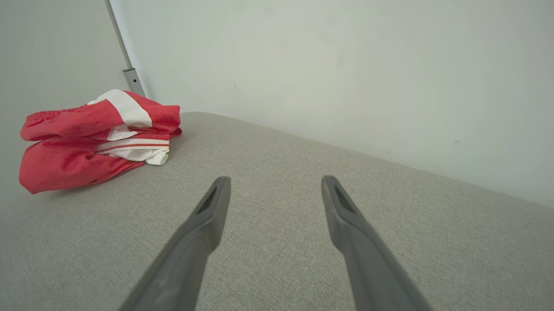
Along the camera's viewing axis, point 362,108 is 49.3 cm out.
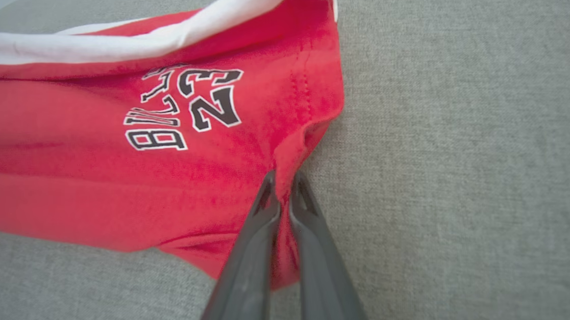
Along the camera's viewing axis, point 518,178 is 8.3 cm out.
